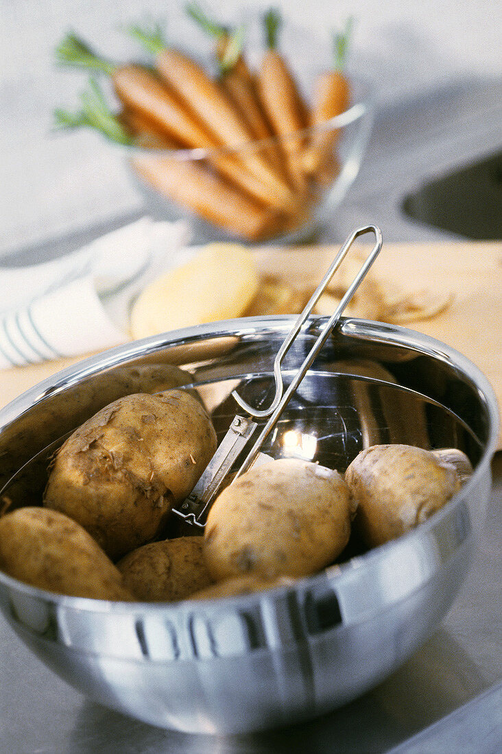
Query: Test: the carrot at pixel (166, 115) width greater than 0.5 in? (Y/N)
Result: Y
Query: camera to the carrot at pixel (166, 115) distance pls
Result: 33.8 in
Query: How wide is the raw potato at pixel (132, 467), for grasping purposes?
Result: 2.4 in
